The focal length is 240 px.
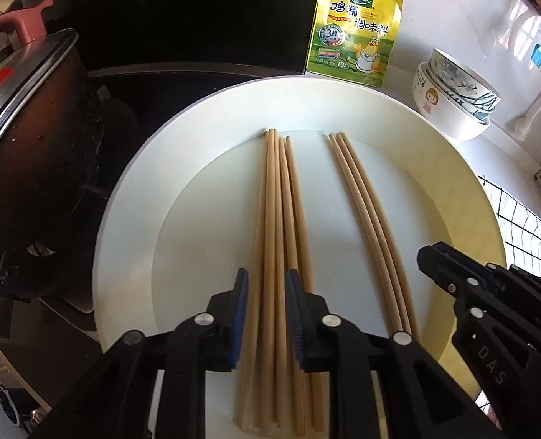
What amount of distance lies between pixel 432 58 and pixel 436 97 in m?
0.060

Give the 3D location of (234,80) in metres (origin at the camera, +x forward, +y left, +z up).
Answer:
(0.280, 0.049, 0.192)

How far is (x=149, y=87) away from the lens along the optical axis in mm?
272

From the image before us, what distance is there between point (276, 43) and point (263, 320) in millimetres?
308

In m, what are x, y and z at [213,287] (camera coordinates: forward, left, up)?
(0.149, 0.038, -0.046)

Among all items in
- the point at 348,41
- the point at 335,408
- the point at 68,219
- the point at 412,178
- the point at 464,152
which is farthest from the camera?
the point at 464,152

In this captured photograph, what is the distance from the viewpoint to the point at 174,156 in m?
0.150

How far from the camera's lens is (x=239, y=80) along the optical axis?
0.918 feet

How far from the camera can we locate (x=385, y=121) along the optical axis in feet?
0.589

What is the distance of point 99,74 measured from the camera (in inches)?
11.32

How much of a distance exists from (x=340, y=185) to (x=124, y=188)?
0.160m

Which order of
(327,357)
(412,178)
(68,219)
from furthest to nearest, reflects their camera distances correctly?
(412,178)
(68,219)
(327,357)

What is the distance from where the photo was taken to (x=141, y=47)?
0.253 metres

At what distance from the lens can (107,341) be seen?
0.264 ft

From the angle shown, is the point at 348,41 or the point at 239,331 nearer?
the point at 239,331

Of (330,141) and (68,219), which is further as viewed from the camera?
(330,141)

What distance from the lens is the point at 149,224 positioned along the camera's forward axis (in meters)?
0.145

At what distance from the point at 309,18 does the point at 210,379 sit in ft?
1.184

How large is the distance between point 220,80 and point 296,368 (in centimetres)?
33.7

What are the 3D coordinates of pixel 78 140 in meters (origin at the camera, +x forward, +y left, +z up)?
(0.118, 0.136, 0.056)

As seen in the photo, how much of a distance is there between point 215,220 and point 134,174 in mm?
68

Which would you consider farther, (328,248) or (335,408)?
(328,248)

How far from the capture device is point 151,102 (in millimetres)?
258
